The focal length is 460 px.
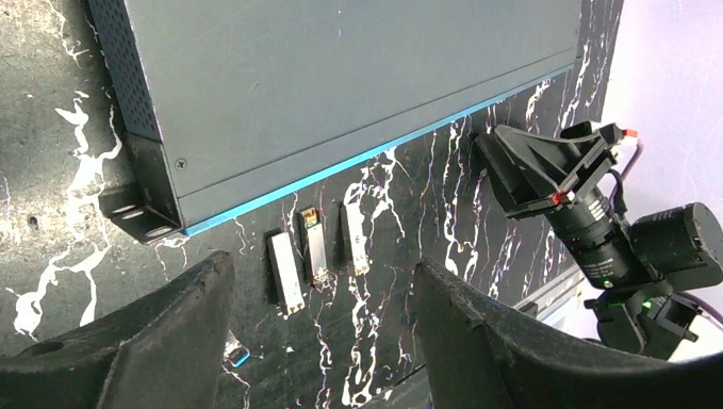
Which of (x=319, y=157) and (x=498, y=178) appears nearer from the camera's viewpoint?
(x=319, y=157)

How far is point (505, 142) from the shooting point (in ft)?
1.43

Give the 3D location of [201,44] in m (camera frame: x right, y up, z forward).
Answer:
(-0.069, 0.069, 0.193)

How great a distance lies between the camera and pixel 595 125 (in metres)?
0.53

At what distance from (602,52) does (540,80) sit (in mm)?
291

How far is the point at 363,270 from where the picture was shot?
0.37 metres

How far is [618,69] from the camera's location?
28.53 inches

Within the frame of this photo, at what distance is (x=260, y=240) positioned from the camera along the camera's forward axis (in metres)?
0.30

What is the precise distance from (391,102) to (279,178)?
95 mm

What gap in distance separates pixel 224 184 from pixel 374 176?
0.17 m

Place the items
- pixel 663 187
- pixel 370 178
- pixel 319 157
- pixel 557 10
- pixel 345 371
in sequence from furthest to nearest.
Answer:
pixel 663 187 → pixel 557 10 → pixel 345 371 → pixel 370 178 → pixel 319 157

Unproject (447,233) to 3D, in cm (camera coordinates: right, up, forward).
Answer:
(8.5, -2.9, 46.9)

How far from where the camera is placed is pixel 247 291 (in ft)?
0.98

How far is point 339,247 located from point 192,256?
0.12 metres

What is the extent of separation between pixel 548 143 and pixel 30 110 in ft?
1.38

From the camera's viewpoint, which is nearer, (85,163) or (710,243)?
(85,163)

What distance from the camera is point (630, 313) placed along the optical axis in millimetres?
457

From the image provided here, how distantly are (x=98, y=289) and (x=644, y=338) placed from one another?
474mm

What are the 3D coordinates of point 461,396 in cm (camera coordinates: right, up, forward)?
(2.1, -4.0, 9.7)

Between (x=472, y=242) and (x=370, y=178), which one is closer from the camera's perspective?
(x=370, y=178)

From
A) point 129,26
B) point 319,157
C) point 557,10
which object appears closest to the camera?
point 129,26

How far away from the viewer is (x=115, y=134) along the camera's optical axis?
0.21m

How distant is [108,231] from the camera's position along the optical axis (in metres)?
0.22
